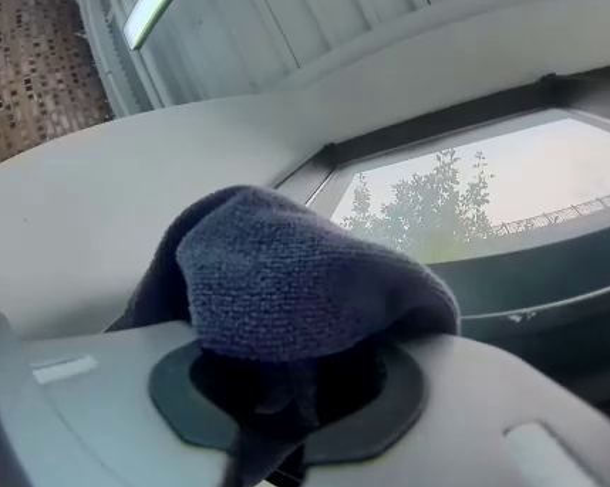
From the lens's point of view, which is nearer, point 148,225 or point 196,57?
point 148,225

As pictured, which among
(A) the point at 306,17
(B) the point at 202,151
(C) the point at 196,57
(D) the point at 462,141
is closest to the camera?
(B) the point at 202,151

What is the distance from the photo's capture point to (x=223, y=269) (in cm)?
6.6

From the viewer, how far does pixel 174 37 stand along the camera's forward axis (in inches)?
37.84

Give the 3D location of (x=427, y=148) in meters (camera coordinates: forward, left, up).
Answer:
(0.685, -0.459, 0.335)

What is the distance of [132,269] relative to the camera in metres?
0.281

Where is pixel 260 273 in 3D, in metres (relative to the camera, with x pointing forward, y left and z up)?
(0.065, 0.013, -0.009)

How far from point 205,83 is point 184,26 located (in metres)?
0.476

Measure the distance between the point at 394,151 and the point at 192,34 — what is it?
1540mm

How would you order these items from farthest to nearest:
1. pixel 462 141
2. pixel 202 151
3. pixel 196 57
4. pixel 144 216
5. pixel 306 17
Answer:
pixel 196 57
pixel 306 17
pixel 462 141
pixel 202 151
pixel 144 216

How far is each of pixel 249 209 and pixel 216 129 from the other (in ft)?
1.505

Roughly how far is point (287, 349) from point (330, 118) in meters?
0.929

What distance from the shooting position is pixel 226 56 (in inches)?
38.32

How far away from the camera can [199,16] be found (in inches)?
32.41

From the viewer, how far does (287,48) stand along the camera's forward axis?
859 mm

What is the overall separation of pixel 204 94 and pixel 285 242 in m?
1.699

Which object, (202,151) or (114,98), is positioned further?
(114,98)

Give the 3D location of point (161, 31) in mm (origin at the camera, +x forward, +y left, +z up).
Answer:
(947, 1119, 1567)

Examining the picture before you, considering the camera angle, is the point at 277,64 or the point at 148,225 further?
the point at 277,64

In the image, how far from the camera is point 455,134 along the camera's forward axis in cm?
61.2

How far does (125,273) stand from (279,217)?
33.1cm

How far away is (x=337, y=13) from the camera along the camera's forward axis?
67.0 cm

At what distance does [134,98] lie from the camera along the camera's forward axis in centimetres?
121.4
